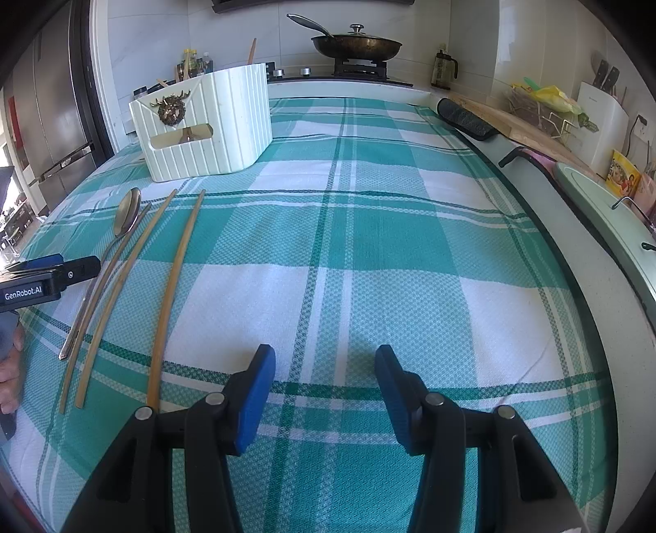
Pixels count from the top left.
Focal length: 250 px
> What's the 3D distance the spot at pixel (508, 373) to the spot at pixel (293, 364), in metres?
about 0.122 m
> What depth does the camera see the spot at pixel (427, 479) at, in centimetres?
about 4.3 cm
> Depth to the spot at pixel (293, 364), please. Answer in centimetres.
about 12.3 cm
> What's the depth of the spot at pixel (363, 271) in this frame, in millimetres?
about 161 mm
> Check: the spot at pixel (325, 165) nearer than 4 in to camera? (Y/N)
N
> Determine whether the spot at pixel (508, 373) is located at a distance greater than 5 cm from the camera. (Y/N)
Y
